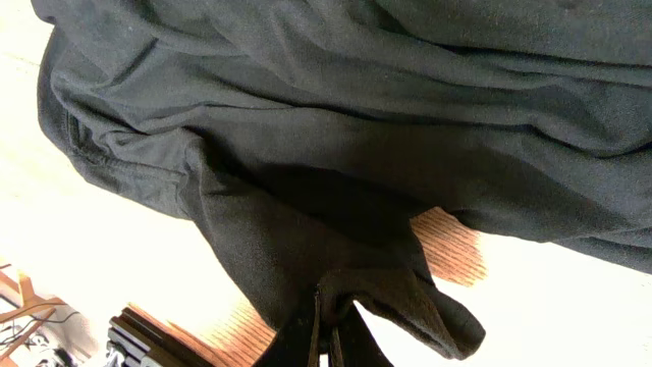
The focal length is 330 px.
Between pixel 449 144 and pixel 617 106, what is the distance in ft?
0.221

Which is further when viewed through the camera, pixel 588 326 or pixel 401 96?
pixel 588 326

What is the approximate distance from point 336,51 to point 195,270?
0.716ft

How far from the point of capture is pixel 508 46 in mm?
134

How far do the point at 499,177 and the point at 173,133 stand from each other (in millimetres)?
197

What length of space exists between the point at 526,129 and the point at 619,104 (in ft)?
0.115

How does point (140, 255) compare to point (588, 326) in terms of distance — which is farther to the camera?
point (140, 255)

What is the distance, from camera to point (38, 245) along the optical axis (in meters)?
0.356

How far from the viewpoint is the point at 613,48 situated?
0.124 metres

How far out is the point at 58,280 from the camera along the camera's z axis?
365 mm

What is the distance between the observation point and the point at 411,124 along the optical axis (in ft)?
0.538

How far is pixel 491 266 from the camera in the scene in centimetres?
19.0

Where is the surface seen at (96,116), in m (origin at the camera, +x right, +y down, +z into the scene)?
(-0.166, -0.049, 0.236)

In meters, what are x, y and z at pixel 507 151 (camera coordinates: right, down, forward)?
(0.084, -0.015, 0.152)

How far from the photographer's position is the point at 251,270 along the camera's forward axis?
0.158 m

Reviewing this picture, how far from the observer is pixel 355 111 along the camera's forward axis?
17.2 cm

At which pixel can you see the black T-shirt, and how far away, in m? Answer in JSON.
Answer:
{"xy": [408, 123], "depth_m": 0.166}
